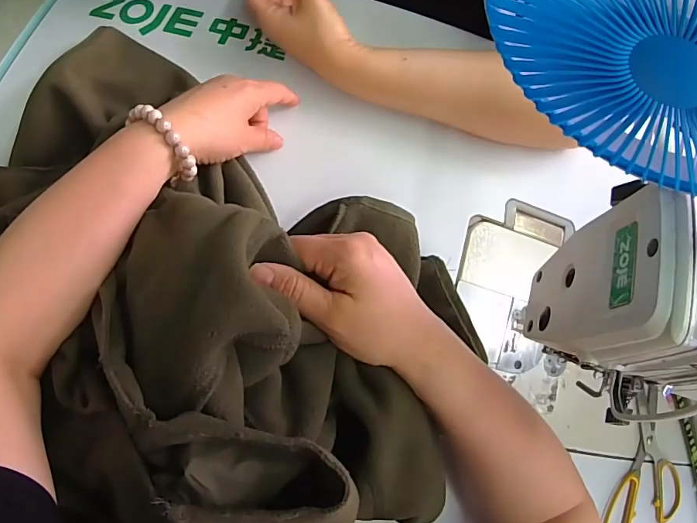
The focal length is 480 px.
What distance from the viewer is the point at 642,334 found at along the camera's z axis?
193mm

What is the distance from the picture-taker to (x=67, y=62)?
0.33m

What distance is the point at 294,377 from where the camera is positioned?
0.883 ft

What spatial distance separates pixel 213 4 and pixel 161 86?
5.03 inches

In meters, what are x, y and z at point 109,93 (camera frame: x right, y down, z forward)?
(-0.207, -0.144, 0.361)

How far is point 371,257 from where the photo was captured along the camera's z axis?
282 mm

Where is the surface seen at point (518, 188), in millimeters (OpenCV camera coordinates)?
(161, -64, 428)

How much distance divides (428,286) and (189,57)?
30.3cm

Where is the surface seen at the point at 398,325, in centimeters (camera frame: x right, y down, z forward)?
(2.9, 3.8, 27.7)

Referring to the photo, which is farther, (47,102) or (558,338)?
(47,102)

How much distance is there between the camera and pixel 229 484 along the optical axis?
0.650 ft

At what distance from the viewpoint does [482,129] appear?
424 mm

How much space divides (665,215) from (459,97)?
24.7 centimetres

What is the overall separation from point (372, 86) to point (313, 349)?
0.777ft

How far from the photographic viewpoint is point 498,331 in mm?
392

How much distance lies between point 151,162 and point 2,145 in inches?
9.28

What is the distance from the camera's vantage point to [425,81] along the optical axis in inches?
15.30

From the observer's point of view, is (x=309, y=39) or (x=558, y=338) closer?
(x=558, y=338)

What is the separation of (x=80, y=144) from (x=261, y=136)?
15.1cm

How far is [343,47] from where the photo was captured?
1.223 feet
